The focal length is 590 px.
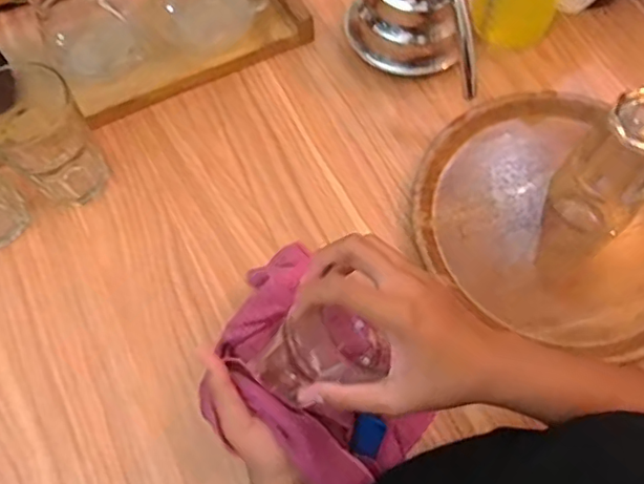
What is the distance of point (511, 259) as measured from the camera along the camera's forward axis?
1.871 ft

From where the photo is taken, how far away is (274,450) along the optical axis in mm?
447

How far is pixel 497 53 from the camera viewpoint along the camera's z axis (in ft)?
2.196

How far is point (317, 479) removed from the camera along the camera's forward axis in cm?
43.1

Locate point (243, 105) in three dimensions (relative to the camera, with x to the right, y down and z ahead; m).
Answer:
(-0.086, -0.152, 0.659)

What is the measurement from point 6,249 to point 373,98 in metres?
0.409

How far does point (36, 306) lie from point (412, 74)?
455 millimetres

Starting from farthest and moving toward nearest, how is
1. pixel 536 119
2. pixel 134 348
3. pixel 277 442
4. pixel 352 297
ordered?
1. pixel 536 119
2. pixel 134 348
3. pixel 277 442
4. pixel 352 297

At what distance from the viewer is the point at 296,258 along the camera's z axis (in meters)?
0.565

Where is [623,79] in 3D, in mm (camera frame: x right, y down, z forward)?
(346, -186, 659)

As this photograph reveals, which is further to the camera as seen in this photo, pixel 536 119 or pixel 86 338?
pixel 536 119

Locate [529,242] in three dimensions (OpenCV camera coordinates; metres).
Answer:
(0.207, 0.000, 0.578)

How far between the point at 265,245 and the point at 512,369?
276 millimetres

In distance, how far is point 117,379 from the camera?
537 millimetres

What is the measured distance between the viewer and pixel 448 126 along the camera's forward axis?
61.8 centimetres

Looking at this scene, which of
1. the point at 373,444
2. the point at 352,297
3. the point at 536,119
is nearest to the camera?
the point at 352,297

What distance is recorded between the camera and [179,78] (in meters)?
0.660

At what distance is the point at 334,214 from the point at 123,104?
0.859ft

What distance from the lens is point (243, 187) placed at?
0.614 m

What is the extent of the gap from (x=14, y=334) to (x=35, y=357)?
0.032 meters

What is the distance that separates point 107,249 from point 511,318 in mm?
397

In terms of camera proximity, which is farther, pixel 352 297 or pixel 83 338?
pixel 83 338

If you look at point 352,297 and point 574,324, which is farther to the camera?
point 574,324
